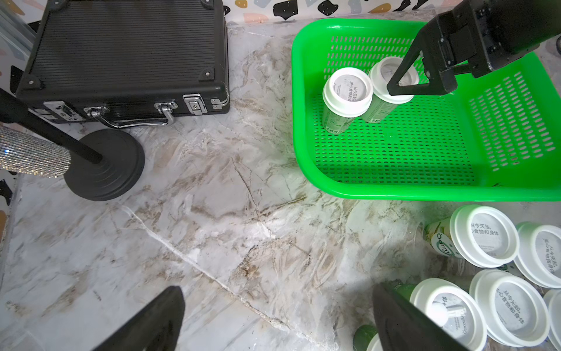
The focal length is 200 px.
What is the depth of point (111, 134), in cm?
31.4
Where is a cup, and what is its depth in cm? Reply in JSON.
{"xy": [347, 88], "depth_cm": 27.9}
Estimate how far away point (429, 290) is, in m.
0.214
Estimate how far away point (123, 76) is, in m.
0.296
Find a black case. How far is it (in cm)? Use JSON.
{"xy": [127, 60], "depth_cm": 30.6}
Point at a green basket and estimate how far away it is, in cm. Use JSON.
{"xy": [466, 145], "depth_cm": 35.0}
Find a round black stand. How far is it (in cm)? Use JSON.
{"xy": [102, 180], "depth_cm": 29.1}
